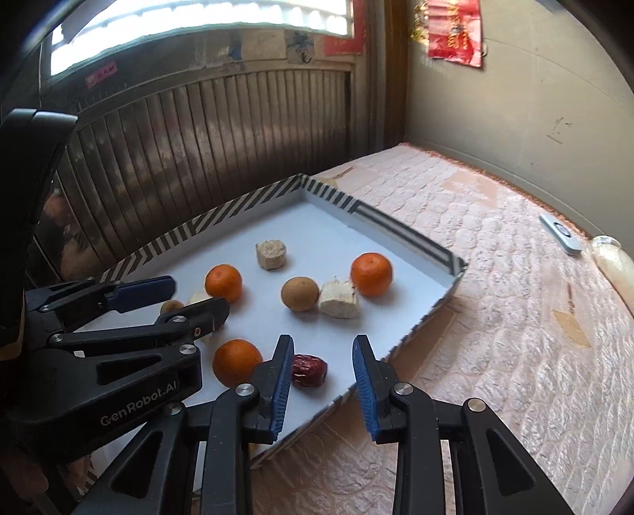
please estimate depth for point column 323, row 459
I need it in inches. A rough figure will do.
5 inches
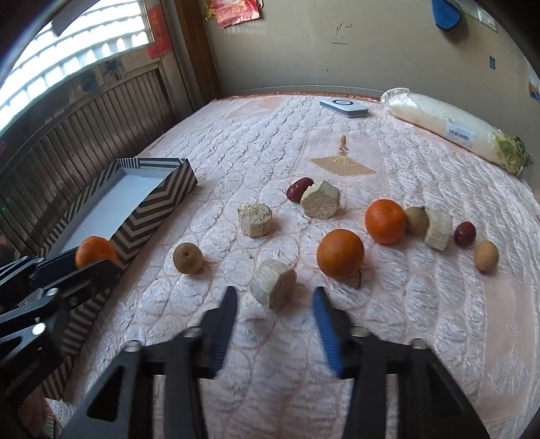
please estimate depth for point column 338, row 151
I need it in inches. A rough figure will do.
9 inches
